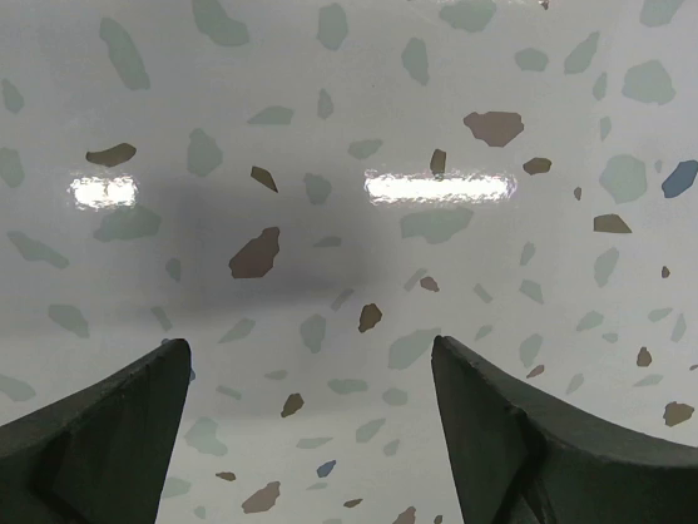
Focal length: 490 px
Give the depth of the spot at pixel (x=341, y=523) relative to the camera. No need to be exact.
The depth is 23 cm.

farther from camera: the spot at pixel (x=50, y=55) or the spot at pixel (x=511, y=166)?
It would be the spot at pixel (x=511, y=166).

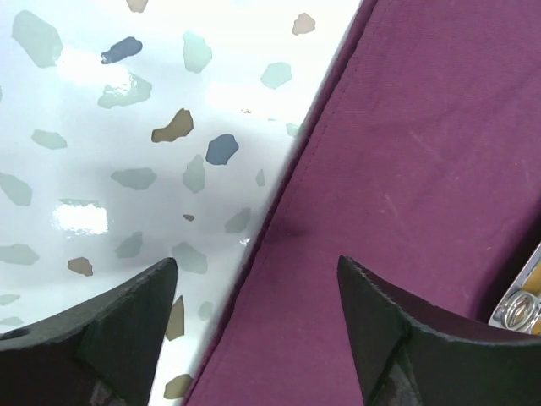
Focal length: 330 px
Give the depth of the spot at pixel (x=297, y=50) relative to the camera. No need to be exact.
The depth is 14 cm.

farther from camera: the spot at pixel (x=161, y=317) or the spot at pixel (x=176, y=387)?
It would be the spot at pixel (x=176, y=387).

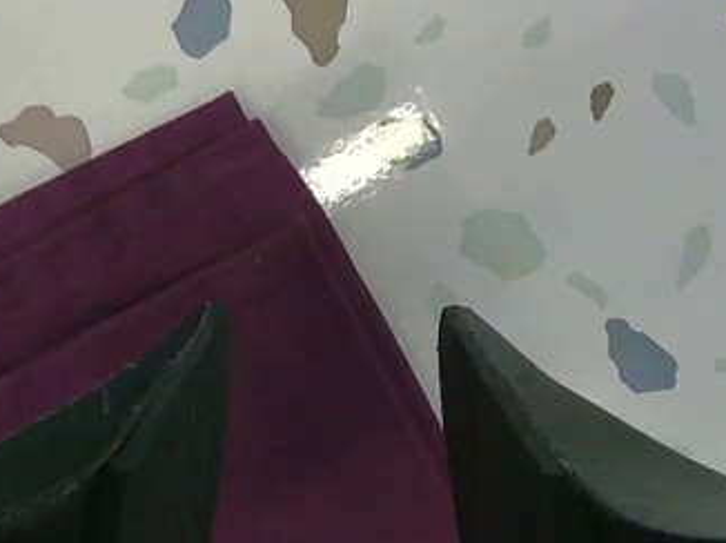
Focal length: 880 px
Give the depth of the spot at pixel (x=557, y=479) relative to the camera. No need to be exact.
The depth is 8 cm.

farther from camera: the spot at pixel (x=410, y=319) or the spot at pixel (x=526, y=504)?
It would be the spot at pixel (x=410, y=319).

